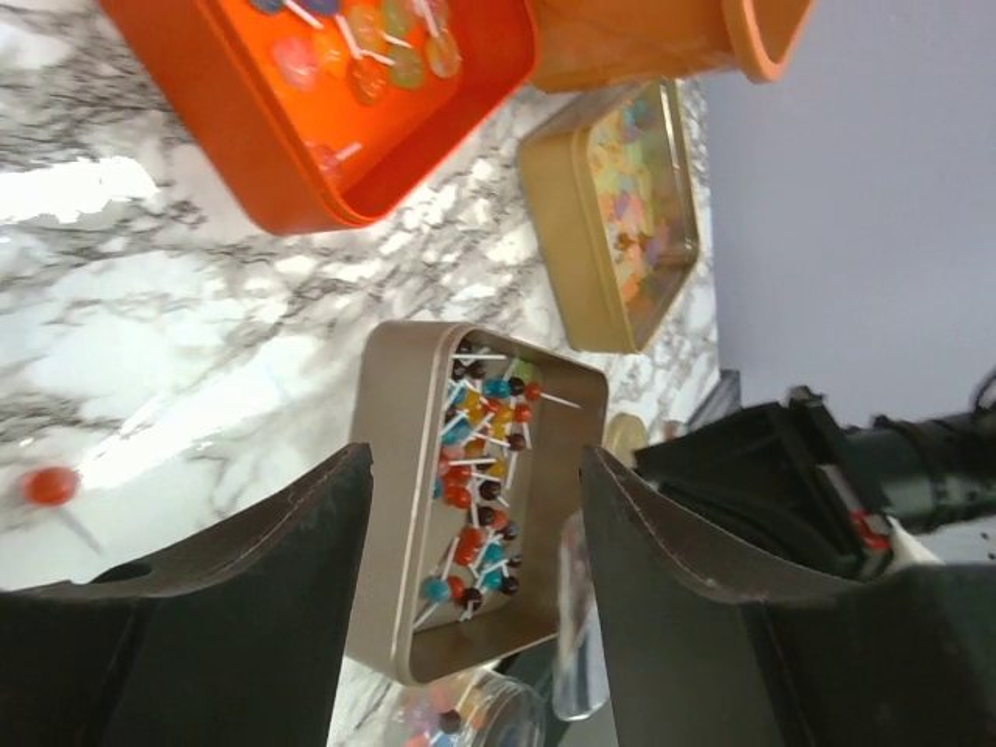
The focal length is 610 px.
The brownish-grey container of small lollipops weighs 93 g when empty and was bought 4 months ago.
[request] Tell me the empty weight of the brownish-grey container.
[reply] 93 g
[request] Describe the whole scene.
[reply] Several open containers holding colourful candies sit on a white and dark marble-patterned surface, and a single red lollipop lies loose on the left. Two dark gripper fingers reach in from the bottom, and another black mechanical arm is visible on the right. A plain greyish surface fills the upper right.
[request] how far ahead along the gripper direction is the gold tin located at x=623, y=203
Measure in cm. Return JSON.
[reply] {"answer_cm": 38.6}
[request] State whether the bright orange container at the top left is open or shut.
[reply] It is open at the top, with its contents visible.
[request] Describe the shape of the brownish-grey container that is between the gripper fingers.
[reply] It is a rectangular box shape with rounded corners.
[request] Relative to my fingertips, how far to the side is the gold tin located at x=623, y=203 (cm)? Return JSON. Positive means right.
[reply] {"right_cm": 11.4}
